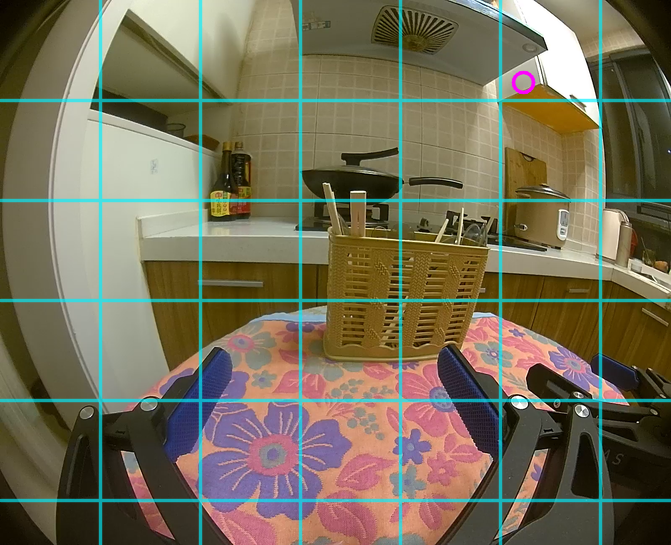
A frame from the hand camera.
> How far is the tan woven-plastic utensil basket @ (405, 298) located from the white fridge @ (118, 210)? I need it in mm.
About 531 mm.
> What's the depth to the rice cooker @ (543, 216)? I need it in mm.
About 752 mm.
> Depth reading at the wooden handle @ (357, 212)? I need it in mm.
About 230 mm.
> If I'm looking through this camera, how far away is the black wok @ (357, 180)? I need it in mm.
About 634 mm.
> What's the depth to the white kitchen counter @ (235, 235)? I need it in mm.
About 456 mm.
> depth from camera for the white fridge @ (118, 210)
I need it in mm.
About 358 mm.
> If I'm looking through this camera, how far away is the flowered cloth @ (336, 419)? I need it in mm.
About 204 mm.
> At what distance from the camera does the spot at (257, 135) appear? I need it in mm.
About 913 mm.
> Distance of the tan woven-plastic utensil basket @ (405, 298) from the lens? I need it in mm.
About 268 mm.
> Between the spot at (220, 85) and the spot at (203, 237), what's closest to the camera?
The spot at (203, 237).
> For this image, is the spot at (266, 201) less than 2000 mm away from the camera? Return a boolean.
True
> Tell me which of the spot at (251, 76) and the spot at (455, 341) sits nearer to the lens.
The spot at (455, 341).
